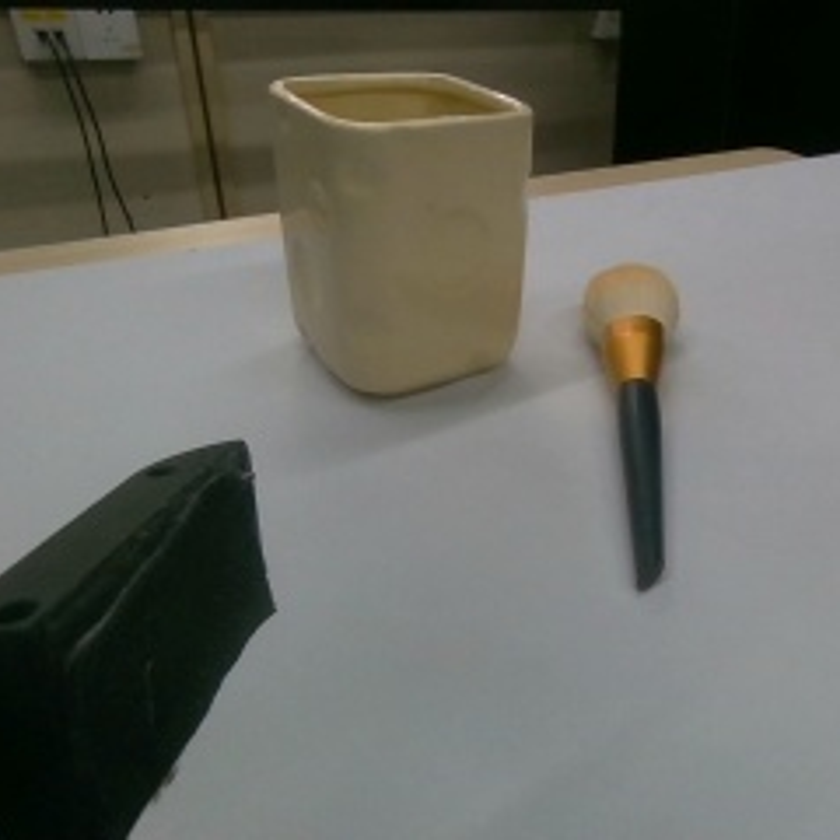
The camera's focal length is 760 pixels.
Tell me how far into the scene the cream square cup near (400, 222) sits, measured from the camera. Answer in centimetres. Around 26.4 cm.
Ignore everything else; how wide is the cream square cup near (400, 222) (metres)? Around 0.097 m.
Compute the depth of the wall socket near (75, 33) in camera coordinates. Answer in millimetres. Around 1185 mm.
